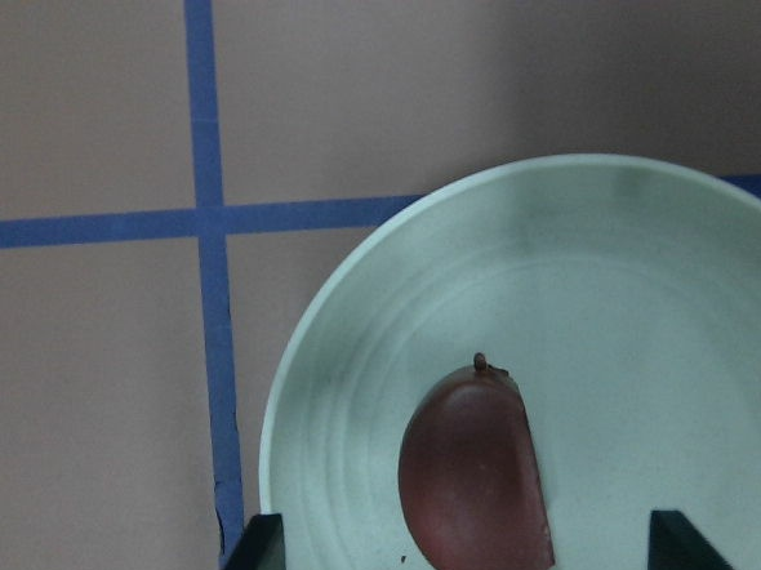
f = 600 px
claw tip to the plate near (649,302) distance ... 3.8 inches.
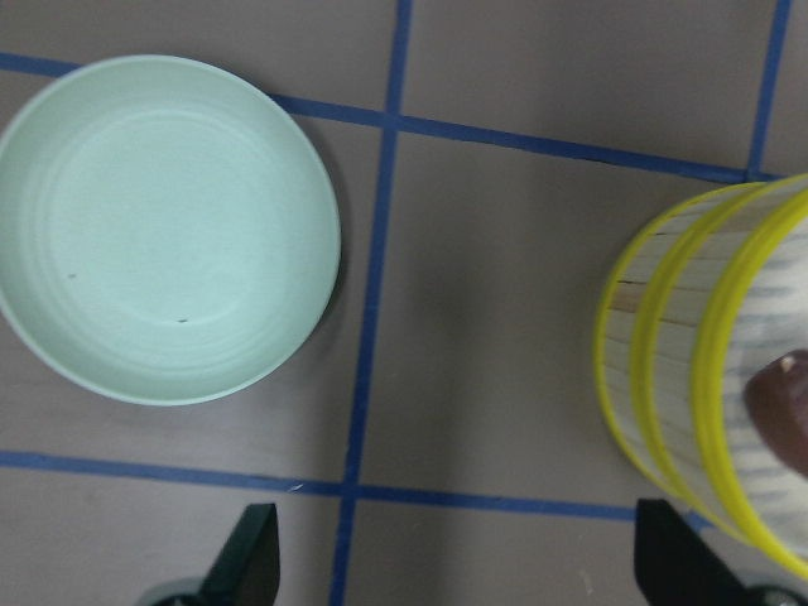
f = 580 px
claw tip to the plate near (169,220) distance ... 10.8 inches.
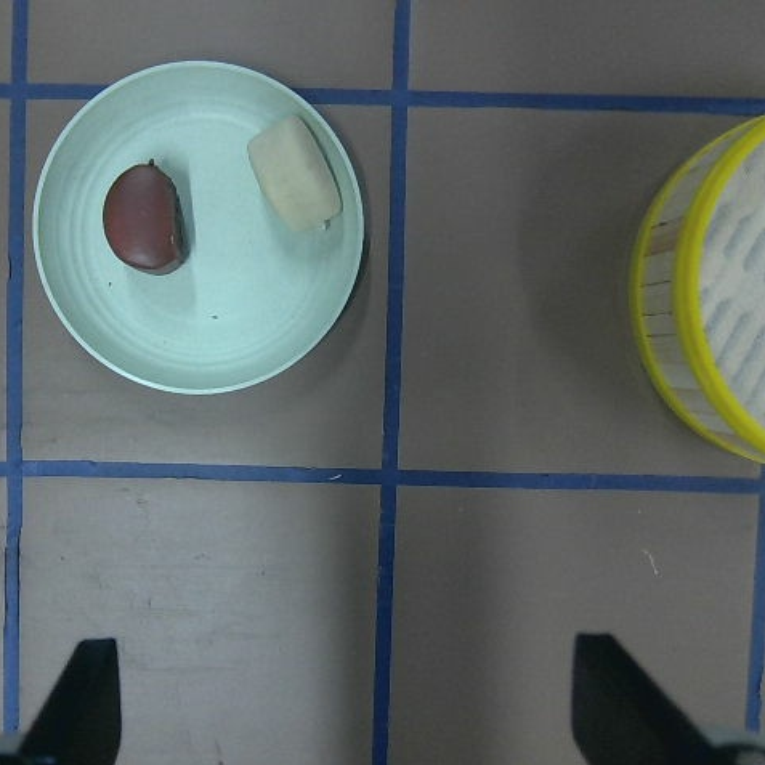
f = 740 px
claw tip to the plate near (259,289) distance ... 13.1 inches.
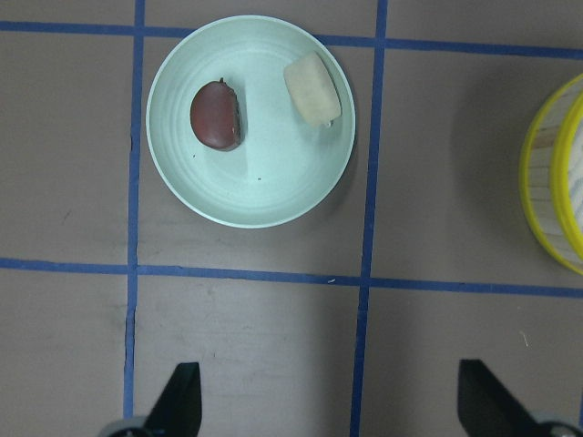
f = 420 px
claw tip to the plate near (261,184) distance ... 11.3 inches.
